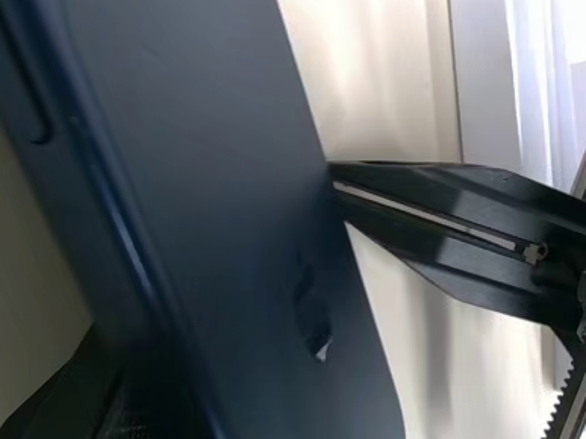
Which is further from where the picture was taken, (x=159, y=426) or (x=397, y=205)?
(x=397, y=205)

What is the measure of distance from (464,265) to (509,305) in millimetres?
17

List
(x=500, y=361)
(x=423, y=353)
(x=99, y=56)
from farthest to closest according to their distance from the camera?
(x=500, y=361) > (x=423, y=353) > (x=99, y=56)

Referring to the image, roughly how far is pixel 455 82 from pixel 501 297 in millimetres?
102

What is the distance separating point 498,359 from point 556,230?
0.367 ft

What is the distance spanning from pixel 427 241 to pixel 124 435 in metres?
0.087

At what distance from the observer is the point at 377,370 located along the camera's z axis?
0.141 m

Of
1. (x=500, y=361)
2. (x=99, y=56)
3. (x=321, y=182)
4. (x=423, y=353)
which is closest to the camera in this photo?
(x=99, y=56)

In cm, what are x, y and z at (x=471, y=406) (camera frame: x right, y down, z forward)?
(6.5, 6.8, 20.8)

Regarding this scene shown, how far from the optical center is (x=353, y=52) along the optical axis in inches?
6.28

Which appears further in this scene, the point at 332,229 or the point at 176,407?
the point at 332,229

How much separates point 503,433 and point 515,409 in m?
0.017

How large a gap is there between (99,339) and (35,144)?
25 millimetres

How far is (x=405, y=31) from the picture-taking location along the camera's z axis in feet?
0.610

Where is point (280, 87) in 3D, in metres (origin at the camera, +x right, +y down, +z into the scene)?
(-0.002, -0.025, 0.115)

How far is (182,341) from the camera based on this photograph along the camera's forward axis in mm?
65

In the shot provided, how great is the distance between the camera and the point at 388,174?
0.132 metres

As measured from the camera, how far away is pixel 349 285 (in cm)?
12.9

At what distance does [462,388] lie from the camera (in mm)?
203

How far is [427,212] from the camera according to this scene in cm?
13.3

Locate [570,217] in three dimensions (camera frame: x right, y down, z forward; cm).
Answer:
(6.6, -0.1, 13.6)

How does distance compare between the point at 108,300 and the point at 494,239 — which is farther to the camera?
the point at 494,239

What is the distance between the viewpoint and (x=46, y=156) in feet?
0.197
